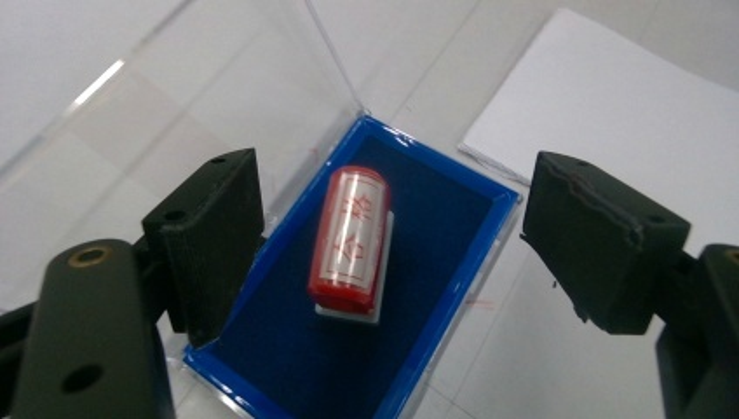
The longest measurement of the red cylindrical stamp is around 0.042 m.
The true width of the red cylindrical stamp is 0.019 m.
